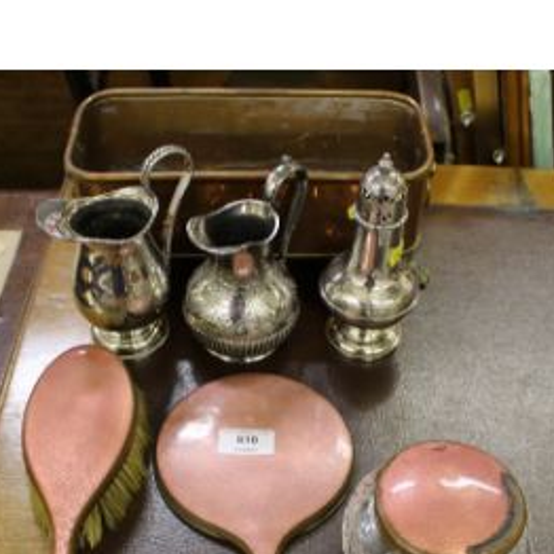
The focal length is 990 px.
- please estimate depth for the small silver plated cream jug at (121, 256)
- 69.9 centimeters
- Is the small silver plated cream jug at (121, 256)'s width bigger than 20 centimeters?
- no
- Length of the straight line joining the small silver plated cream jug at (121, 256) and the cut glass powder jar at (438, 538)?
- 29.8 centimeters
